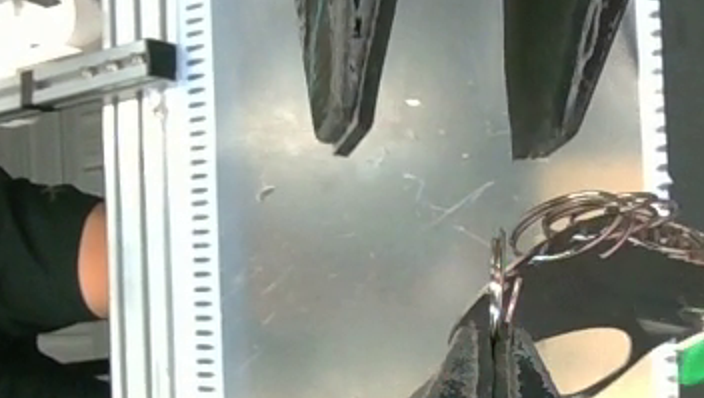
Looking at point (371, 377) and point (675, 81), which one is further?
point (371, 377)

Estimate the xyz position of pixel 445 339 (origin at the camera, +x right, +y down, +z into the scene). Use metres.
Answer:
(0.061, 0.091, 0.554)

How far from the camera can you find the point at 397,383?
0.576m

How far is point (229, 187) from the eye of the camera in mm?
674

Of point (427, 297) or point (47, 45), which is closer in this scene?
point (427, 297)

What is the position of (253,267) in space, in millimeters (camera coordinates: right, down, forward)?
(-70, 51, 658)

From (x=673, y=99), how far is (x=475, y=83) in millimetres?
131

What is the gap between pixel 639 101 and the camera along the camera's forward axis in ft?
1.575

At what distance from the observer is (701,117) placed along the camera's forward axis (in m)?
0.455

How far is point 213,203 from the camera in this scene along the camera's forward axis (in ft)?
2.247

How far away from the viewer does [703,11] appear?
458mm

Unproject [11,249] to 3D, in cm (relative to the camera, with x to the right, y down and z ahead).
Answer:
(-33.7, 5.2, 93.8)

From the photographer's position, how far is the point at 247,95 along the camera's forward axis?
0.667 m

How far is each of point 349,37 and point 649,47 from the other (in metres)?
0.415

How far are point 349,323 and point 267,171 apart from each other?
0.131 m

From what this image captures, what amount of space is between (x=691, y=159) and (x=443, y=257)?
0.173m

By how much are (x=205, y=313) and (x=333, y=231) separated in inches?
5.46

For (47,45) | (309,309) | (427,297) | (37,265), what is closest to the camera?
(427,297)

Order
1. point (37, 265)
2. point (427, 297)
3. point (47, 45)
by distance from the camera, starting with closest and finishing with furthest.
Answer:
1. point (427, 297)
2. point (47, 45)
3. point (37, 265)

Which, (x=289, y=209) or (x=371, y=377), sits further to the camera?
(x=289, y=209)

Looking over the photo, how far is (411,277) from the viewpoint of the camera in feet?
1.875

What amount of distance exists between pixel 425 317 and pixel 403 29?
0.630 ft

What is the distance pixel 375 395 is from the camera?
58.6 cm
